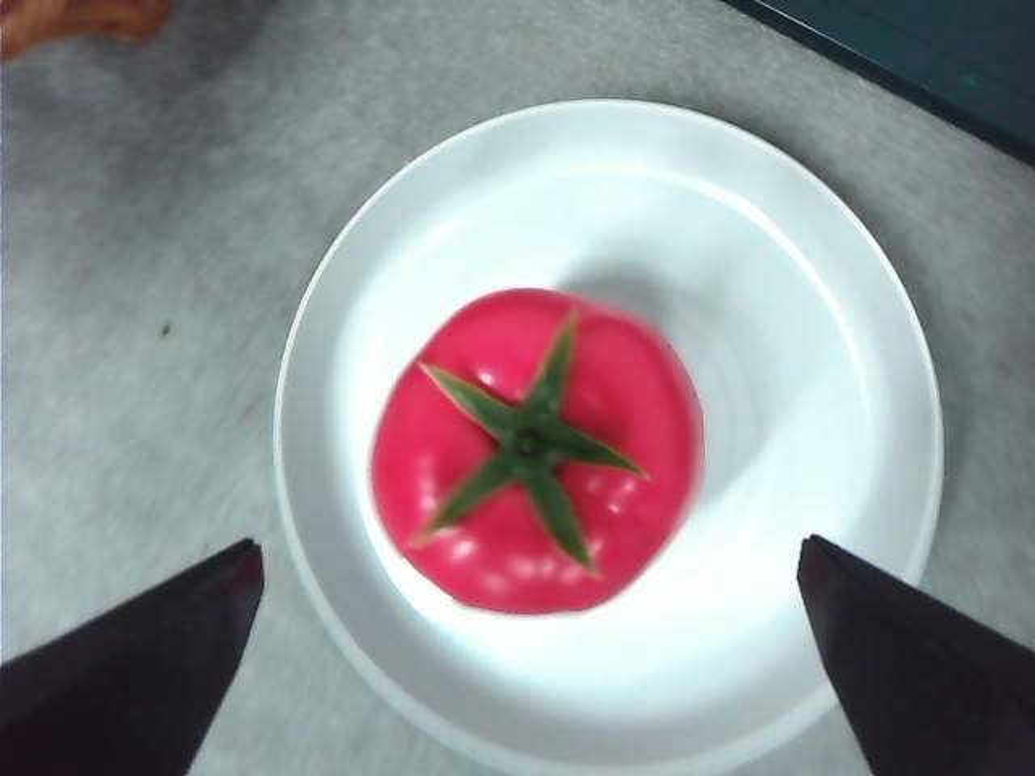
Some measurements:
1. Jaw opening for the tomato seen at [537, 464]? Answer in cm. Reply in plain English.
From the image, the width of the tomato seen at [537, 464] is estimated at 6.9 cm.
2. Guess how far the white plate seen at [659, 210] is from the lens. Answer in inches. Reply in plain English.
The white plate seen at [659, 210] has a depth from the camera of 8.4 in.
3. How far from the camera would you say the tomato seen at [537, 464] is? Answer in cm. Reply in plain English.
The depth of the tomato seen at [537, 464] is 14.9 cm.
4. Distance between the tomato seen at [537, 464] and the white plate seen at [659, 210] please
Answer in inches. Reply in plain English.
Taking depth into account, the tomato seen at [537, 464] and the white plate seen at [659, 210] are 3.9 in apart.
